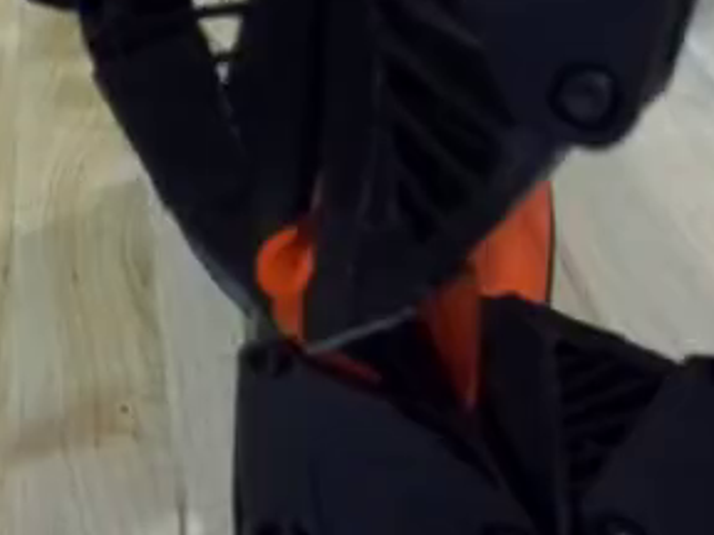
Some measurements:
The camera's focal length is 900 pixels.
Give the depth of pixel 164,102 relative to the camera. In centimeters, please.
It's roughly 16.0 cm from the lens.
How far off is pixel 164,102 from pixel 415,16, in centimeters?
About 5.1 cm apart.
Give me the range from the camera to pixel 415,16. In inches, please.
Pixel 415,16 sits about 5.2 in away.
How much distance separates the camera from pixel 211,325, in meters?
The camera is 0.273 m from pixel 211,325.
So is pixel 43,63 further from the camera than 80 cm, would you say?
no
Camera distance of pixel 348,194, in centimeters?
Looks like 15.7 cm.
